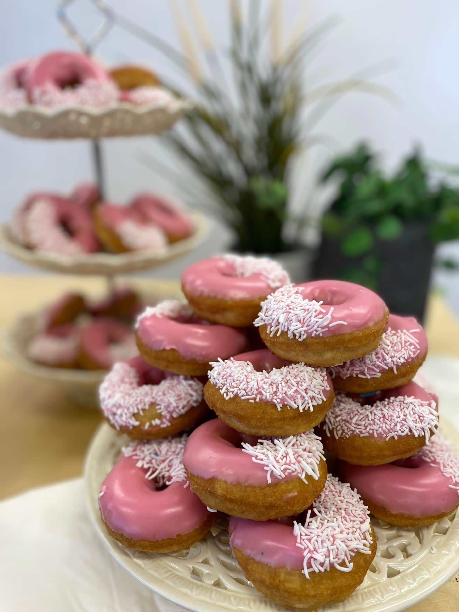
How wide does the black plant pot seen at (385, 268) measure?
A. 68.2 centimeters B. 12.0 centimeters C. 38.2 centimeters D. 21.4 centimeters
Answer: B.
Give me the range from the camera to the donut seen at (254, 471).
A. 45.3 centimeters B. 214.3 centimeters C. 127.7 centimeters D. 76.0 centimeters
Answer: A.
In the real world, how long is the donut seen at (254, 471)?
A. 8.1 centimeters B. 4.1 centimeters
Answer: A.
